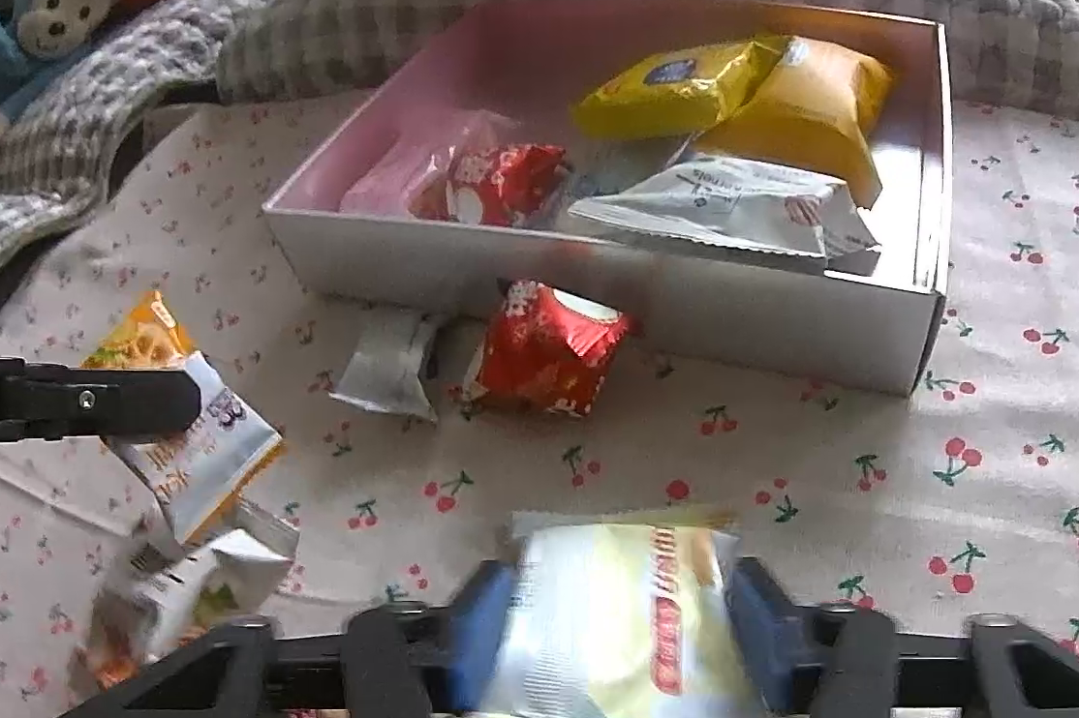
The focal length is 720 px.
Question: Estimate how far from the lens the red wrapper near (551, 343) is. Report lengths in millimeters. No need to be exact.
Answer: 195

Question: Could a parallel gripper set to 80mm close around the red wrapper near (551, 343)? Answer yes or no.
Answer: yes

